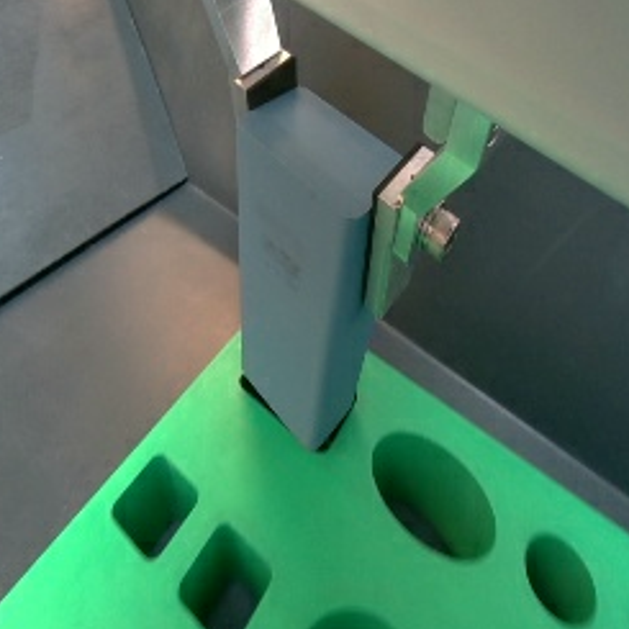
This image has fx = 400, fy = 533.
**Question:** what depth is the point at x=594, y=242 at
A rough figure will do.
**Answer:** 215 mm

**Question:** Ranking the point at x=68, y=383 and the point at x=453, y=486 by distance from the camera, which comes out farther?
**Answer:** the point at x=68, y=383

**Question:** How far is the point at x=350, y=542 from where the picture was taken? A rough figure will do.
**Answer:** 160 mm

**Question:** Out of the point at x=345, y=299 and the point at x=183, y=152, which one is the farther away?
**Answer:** the point at x=183, y=152

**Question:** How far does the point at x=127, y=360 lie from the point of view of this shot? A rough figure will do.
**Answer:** 258 mm

